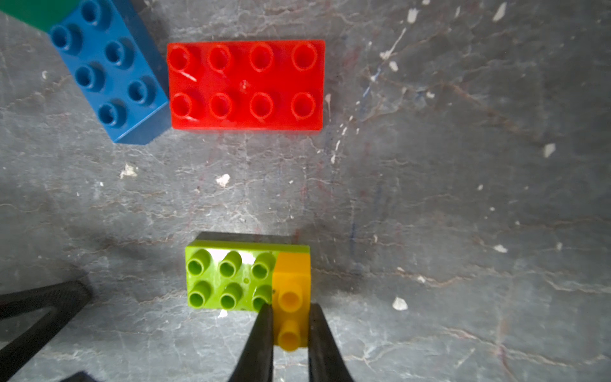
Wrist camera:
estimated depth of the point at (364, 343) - 11 centimeters
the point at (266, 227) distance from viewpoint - 11 centimeters
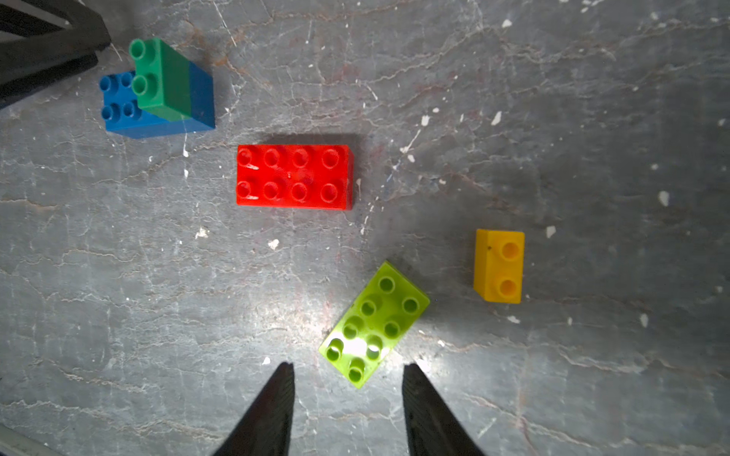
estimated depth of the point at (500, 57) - 13 centimeters
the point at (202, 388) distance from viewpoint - 17 centimeters
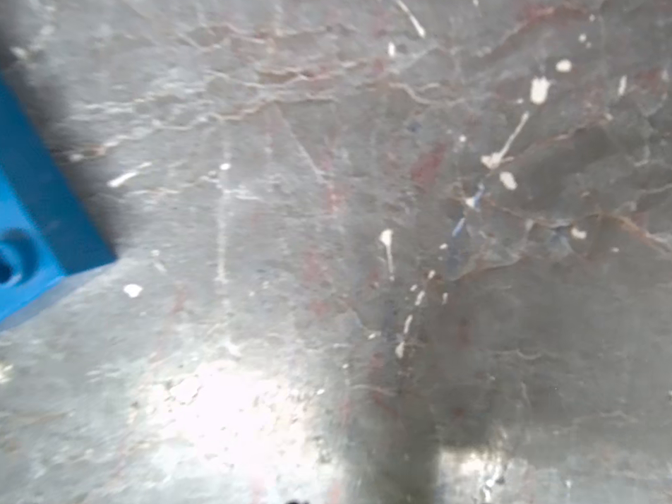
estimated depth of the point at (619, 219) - 10 centimeters
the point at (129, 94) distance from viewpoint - 12 centimeters
